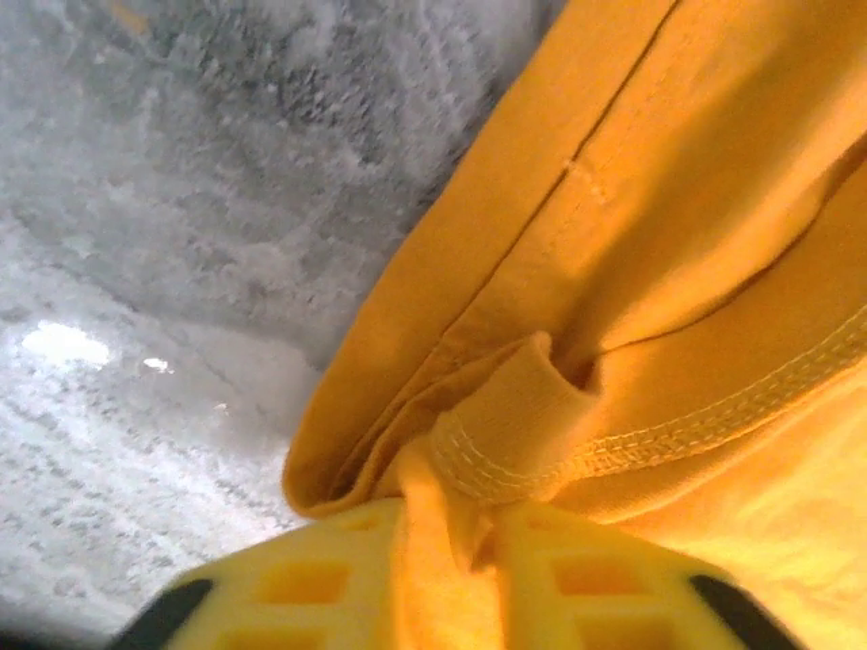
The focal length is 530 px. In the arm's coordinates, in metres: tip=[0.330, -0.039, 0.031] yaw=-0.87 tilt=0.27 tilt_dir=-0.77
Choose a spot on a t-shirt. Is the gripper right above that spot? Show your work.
T-shirt: pixel (650, 272)
Where the gripper would land: (447, 525)
Offset right in the picture: about 0.035 m
Offset up in the picture: about 0.043 m
Picture right, in the arm's axes = (cos(yaw), sin(yaw)) = (cos(-0.87), sin(-0.87)) = (0.645, -0.764)
Picture up, in the arm's axes = (-sin(yaw), cos(yaw)) = (0.764, 0.645)
Move = offset right * picture right + offset up * picture up = 0.035 * (0.645, -0.764) + 0.043 * (0.764, 0.645) = (0.055, 0.001) m
New position = tip + move = (0.330, -0.039) + (0.055, 0.001) = (0.385, -0.038) m
Distance to move = sqrt(0.055^2 + 0.001^2) = 0.055 m
Lined up (within 0.02 m)? 0.055 >= 0.02, so no
